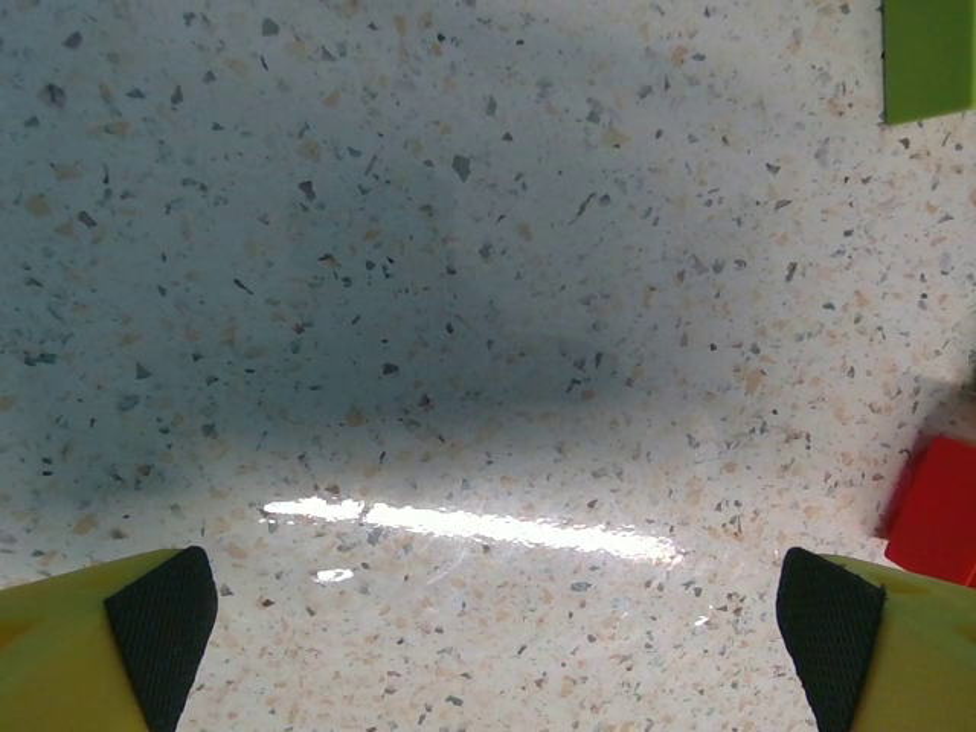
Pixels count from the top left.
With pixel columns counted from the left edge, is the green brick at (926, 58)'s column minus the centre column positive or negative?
positive
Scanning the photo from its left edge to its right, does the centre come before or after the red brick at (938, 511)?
before
